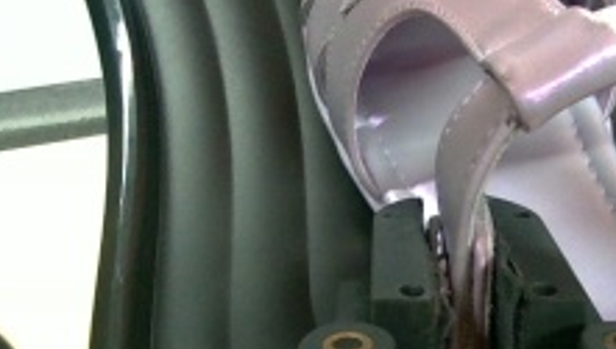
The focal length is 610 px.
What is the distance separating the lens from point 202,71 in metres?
0.174

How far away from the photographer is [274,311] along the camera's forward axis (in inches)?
5.80

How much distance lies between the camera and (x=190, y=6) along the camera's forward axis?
0.182m

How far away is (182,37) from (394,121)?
0.069 m

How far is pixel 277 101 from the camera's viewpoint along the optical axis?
170 millimetres

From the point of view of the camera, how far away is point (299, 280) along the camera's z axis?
0.495 feet

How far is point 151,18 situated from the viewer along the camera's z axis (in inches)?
7.11

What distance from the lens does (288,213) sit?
0.157 metres

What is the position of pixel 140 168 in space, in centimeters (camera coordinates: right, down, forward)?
(-4.1, -0.1, 15.7)

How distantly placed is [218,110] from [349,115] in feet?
0.175

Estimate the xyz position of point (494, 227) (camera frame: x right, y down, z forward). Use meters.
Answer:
(0.031, 0.009, 0.096)

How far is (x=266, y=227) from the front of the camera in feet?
0.511

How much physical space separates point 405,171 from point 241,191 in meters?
0.044

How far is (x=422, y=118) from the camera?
14.5 cm

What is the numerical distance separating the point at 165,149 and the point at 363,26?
7.0 centimetres

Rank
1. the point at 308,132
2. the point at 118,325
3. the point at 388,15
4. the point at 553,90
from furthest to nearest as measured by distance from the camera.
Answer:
the point at 308,132 → the point at 118,325 → the point at 388,15 → the point at 553,90

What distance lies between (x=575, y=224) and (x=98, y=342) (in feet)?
0.384

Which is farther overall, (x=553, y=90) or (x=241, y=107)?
(x=241, y=107)

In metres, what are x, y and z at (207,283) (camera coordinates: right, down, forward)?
(-0.024, 0.027, 0.150)

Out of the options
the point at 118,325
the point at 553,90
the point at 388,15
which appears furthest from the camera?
the point at 118,325

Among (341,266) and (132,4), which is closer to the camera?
(341,266)

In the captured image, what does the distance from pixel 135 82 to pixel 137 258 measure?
1.84 inches

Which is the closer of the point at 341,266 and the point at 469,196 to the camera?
the point at 469,196
